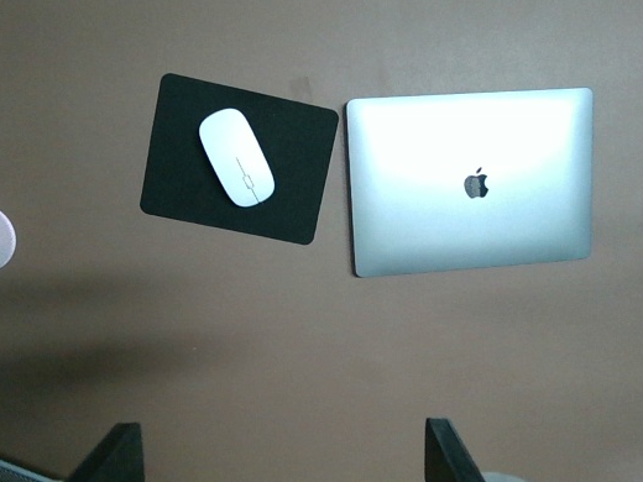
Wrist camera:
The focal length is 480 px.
Operator: Let me know the depth of the white mouse at pixel (231,146).
Robot: 54 centimeters.
Operator: Which direction and how far sideways to align the fingertips with the white mouse at pixel (231,146)?
Robot: Left: 9 centimeters.
Operator: In the end effector frame, what up/down move lines me up with the white mouse at pixel (231,146)?
Robot: Up: 15 centimeters.
